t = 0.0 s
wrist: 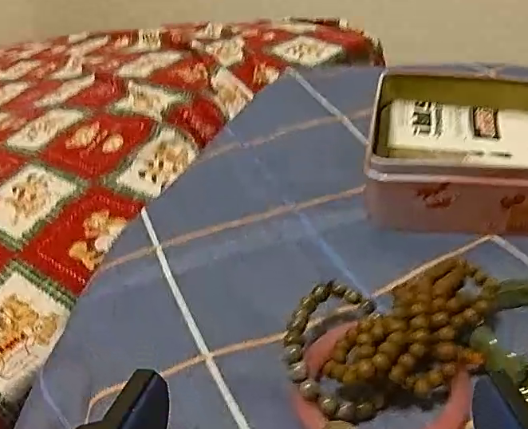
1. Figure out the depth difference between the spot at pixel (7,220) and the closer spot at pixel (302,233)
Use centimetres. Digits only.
6.1
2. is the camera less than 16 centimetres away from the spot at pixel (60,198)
No
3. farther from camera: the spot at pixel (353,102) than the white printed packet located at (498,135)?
Yes
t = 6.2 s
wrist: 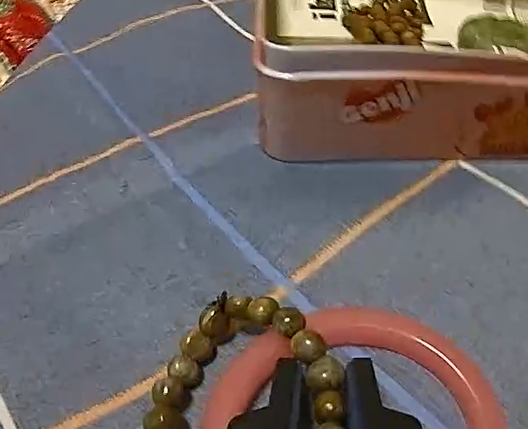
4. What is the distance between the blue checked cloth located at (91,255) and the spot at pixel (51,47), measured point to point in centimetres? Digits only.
15.4
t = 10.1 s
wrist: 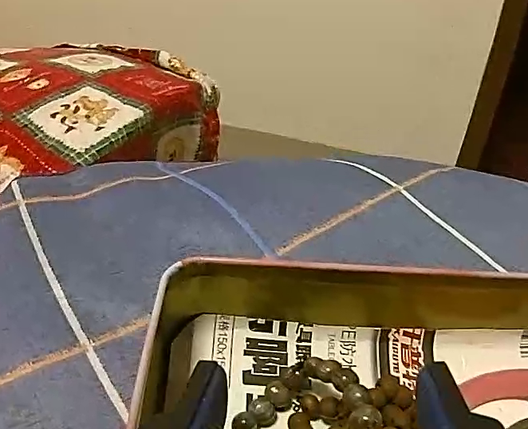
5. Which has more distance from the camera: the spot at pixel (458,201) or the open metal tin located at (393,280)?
spot at pixel (458,201)
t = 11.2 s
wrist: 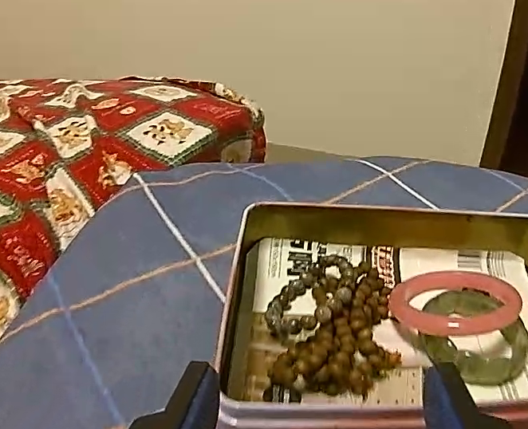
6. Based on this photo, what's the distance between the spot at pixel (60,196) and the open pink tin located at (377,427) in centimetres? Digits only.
31.2
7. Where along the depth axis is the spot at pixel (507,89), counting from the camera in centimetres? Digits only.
128.3
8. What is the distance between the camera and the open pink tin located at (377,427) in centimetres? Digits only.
18.0
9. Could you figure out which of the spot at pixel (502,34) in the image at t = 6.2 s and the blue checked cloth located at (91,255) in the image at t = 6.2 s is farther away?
spot at pixel (502,34) in the image at t = 6.2 s
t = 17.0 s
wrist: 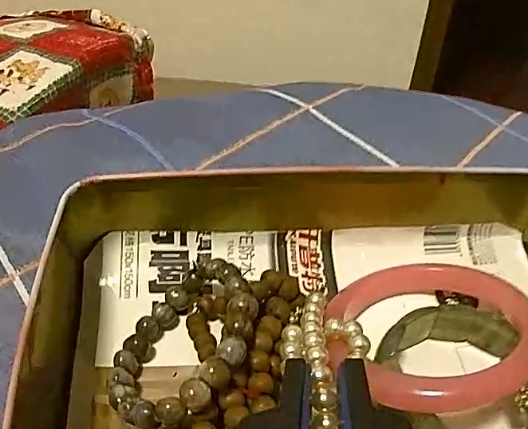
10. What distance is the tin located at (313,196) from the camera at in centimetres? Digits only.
18.7
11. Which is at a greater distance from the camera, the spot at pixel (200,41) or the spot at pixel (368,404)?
spot at pixel (200,41)
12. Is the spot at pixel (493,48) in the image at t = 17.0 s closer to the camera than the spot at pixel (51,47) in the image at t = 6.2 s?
No
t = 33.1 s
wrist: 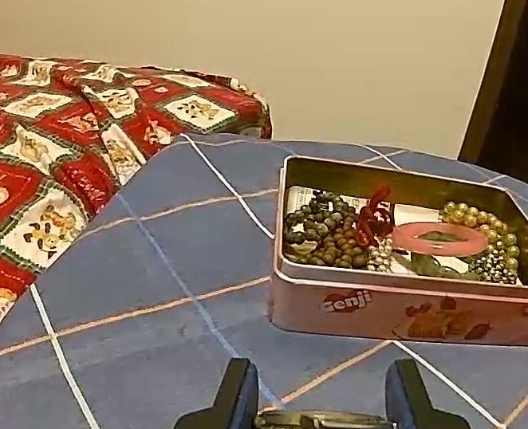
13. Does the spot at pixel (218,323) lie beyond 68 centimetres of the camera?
No
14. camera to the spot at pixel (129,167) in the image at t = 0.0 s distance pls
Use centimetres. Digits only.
40.8
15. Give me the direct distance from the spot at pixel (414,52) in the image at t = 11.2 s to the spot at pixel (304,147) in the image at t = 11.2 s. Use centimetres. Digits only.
47.2
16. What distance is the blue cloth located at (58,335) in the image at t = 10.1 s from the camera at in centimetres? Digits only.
17.2
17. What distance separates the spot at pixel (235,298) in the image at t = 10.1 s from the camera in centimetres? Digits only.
16.8
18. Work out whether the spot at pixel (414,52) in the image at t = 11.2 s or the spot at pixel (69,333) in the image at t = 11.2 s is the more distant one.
spot at pixel (414,52) in the image at t = 11.2 s
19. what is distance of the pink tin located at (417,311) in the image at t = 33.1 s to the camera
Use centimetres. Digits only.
28.0
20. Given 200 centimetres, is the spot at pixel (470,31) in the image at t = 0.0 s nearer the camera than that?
Yes
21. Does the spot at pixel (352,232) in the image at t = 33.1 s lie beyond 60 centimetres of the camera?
No
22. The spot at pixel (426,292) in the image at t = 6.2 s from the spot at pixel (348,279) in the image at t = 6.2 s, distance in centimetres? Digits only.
2.5
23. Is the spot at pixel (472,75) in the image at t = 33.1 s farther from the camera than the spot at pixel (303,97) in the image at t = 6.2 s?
Yes
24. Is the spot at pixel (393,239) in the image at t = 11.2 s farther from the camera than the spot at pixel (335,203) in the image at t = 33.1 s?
No
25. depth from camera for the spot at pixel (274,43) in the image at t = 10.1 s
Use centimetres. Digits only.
127.0
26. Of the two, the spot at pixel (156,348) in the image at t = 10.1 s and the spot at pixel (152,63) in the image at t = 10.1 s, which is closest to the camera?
spot at pixel (156,348) in the image at t = 10.1 s
